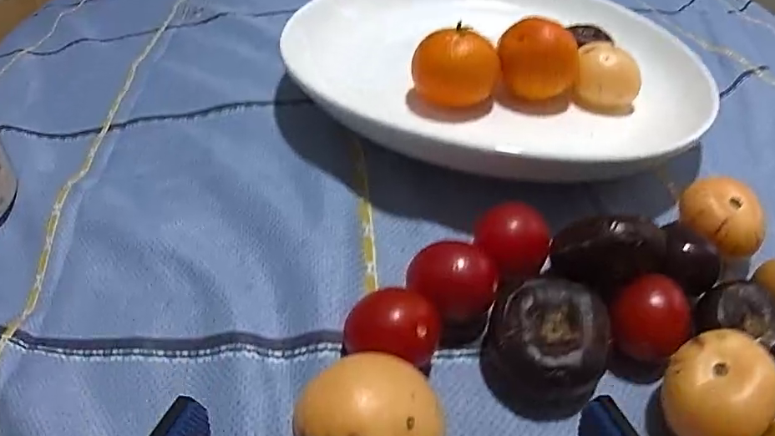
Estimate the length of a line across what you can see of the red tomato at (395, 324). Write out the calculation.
Real size ≈ 2.9 cm
Endpoints: (348, 315), (439, 334)
Size in the image = √((439 - 348)² + (334 - 315)²) = 93 px
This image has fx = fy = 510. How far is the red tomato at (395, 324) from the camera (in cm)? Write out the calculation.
Distance from the camera = focal length × real size / size in the image = 510 × 2.9 / 93 = 15.9 cm
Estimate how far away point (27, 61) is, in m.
0.361
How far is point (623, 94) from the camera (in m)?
0.255
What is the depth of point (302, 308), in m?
0.185
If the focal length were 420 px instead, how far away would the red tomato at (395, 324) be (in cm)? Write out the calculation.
Distance from the camera = focal length × real size / size in the image = 420 × 2.9 / 93 = 13.1 cm
